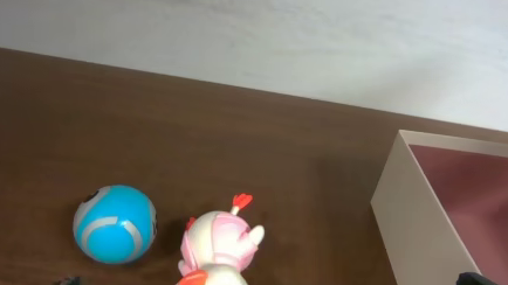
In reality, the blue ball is 56 mm wide.
